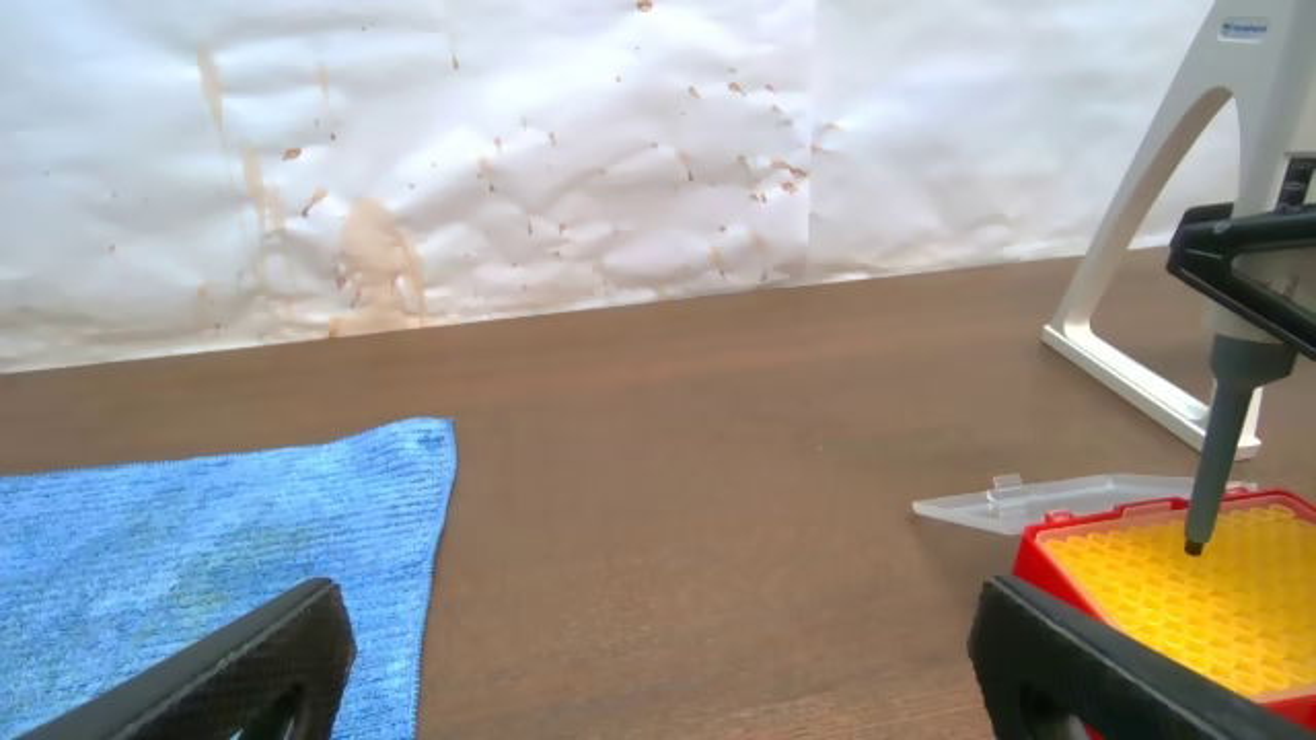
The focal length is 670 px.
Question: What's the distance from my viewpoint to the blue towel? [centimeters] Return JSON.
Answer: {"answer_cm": 34.6}

